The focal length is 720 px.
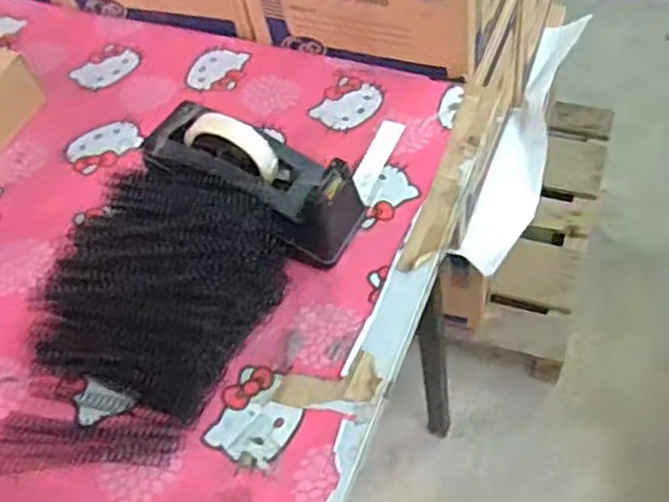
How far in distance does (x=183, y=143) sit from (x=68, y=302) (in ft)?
0.559

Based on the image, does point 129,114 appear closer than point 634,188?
Yes

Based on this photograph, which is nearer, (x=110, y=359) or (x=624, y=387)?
(x=110, y=359)

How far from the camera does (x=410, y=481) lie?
1329 mm

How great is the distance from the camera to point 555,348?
1295 mm

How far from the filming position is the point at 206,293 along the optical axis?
65.9cm

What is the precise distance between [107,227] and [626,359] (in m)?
1.037

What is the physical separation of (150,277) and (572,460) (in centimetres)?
88.4

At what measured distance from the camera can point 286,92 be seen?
852 mm

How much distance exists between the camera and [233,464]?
613 mm

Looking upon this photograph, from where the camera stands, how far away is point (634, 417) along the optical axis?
1283 millimetres

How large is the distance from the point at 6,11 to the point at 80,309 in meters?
0.582

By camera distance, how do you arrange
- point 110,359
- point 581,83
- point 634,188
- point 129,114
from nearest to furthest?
point 110,359
point 129,114
point 634,188
point 581,83

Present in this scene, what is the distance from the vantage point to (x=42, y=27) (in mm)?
988

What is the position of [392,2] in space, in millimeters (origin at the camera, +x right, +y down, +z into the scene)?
(64, -276, 778)

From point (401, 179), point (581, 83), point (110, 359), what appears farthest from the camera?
point (581, 83)

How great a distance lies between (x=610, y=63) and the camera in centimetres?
181.0

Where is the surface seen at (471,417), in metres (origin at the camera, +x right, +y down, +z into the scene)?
(0.251, 0.298, 1.330)

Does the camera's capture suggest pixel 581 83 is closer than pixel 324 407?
No

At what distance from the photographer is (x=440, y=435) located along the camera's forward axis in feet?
4.339

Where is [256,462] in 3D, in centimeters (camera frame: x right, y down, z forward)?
(-5.9, 16.5, 61.1)

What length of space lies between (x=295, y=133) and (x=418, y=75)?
0.164 meters

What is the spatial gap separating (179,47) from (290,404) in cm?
50.0
